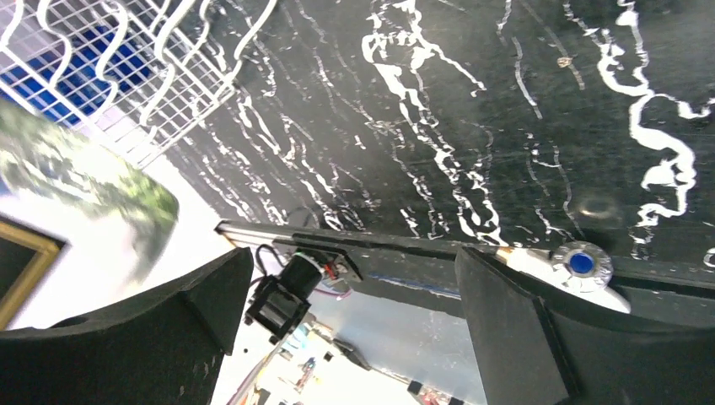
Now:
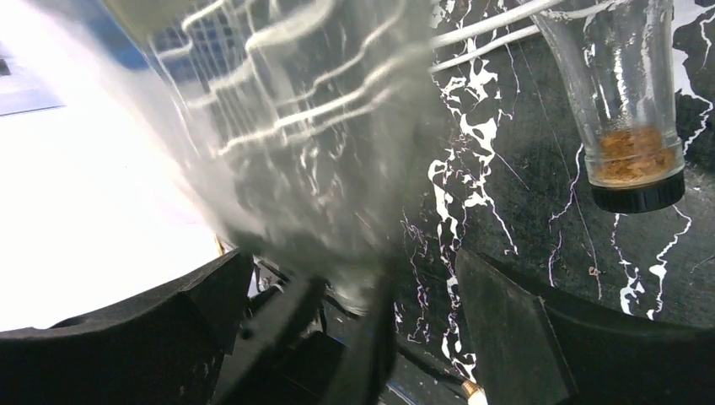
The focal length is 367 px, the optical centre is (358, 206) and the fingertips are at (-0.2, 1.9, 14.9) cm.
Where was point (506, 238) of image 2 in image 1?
[467, 79]
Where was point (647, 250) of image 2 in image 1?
[606, 2]
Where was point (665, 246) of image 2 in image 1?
out of view
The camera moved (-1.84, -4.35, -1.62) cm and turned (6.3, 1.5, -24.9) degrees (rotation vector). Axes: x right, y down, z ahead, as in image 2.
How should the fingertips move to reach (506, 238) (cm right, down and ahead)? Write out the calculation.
In image 1: (467, 79)
Lens distortion: small
Corrected for the turn = (467, 79) rotated by (-6.3, -1.5, 24.9) degrees = (488, 175)
Disparity in y = 175 − 238 = -63 px
Pixels from centre = 175 − 206 = -31 px
Depth = (focal length × move down − pixels from centre × move ahead) ÷ disparity = (367 × (-4.35) − (-31) × (-1.62)) ÷ (-63) = (-1596.45 − 50.22) ÷ (-63) = -1646.67 ÷ (-63) = 26.1 cm
Right of the camera = (x − centre x) × depth ÷ focal length = (506 − 358) × 26.1 ÷ 367 = 10.5 cm
Down from the camera = (y − centre y) × depth ÷ focal length = (238 − 206) × 26.1 ÷ 367 = 2.3 cm
Offset = (right, down, depth) − fingertips = (10.5, 2.3, 26.1) − (-0.2, 1.9, 14.9) = (10.7, 0.4, 11.2) cm
Would the fingertips close on that exact spot? no
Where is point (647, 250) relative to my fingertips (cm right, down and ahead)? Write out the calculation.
In image 1: (606, 2)
Lens distortion: small
Corrected for the turn = (606, 2) rotated by (-6.3, -1.5, 24.9) degrees = (635, 166)
Disparity in y = 166 − 250 = -84 px
Pixels from centre = 166 − 206 = -40 px
Depth = (focal length × move down − pixels from centre × move ahead) ÷ disparity = (367 × (-4.35) − (-40) × (-1.62)) ÷ (-84) = (-1596.45 − 64.8) ÷ (-84) = -1661.25 ÷ (-84) = 19.8 cm
Right of the camera ≈ 15.8 cm
Down from the camera ≈ 2.4 cm
Offset = (right, down, depth) − fingertips = (15.8, 2.4, 19.8) − (-0.2, 1.9, 14.9) = (16.0, 0.5, 4.9) cm
Would the fingertips close on that exact spot? no
